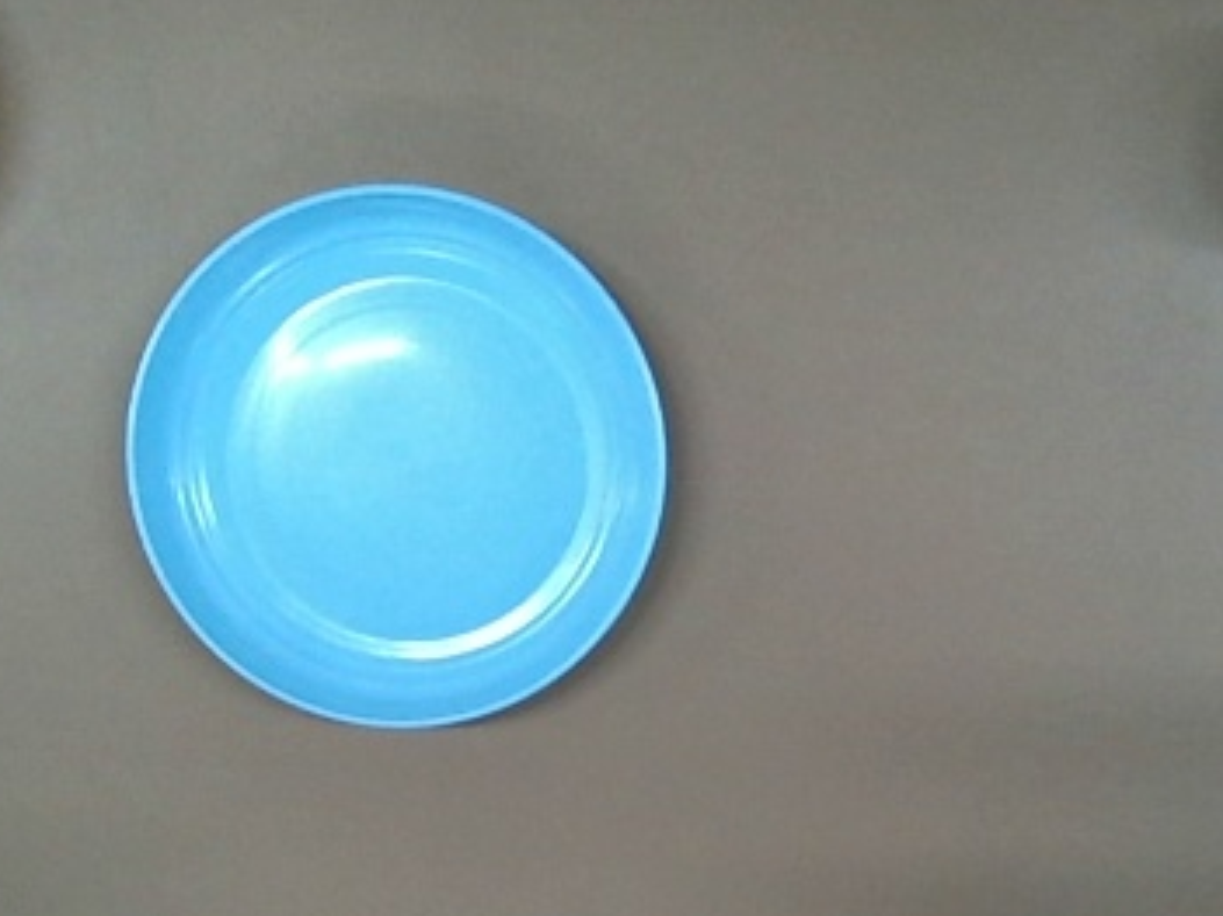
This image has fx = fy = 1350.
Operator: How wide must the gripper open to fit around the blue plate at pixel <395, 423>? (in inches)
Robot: Something like 7.8 in.
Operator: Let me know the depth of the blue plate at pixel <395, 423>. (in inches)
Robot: Somewhere near 20.2 in.
